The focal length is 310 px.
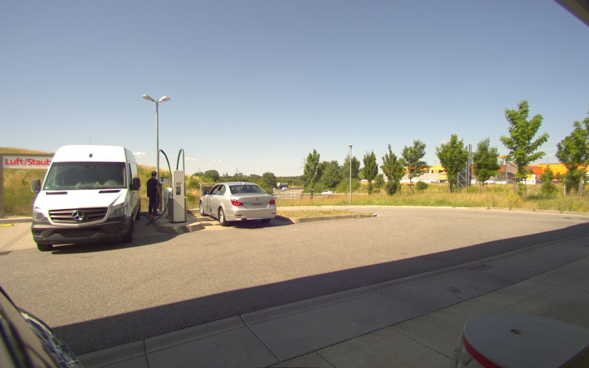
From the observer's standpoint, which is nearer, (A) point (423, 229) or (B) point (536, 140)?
(A) point (423, 229)

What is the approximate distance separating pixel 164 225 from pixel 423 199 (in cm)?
1837

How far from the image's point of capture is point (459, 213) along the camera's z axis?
1428 centimetres

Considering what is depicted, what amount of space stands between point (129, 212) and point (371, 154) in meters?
32.0

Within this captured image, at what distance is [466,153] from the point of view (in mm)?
26046

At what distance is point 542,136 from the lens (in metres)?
18.7

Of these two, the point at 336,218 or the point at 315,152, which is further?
the point at 315,152

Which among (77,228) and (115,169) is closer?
(77,228)

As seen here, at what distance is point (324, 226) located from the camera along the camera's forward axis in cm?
1001

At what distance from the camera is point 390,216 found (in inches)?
526

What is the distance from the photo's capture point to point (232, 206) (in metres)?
9.69

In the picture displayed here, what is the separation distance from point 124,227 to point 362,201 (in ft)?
72.6

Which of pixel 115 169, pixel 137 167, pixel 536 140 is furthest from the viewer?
pixel 536 140

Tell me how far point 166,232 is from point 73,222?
2.68 meters

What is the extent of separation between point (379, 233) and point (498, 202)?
41.9ft

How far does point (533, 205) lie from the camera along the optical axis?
52.7ft

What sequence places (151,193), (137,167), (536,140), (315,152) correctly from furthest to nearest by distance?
1. (315,152)
2. (536,140)
3. (137,167)
4. (151,193)

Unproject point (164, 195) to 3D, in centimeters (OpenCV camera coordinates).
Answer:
(-461, 44, 1125)

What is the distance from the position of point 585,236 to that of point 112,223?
1175 cm

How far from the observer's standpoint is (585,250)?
6.30m

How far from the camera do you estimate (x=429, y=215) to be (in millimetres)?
13819

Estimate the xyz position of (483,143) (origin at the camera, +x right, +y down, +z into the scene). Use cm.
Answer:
(1878, -370, 2968)

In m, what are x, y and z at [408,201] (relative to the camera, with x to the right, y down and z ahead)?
(8.97, 1.39, 23.10)
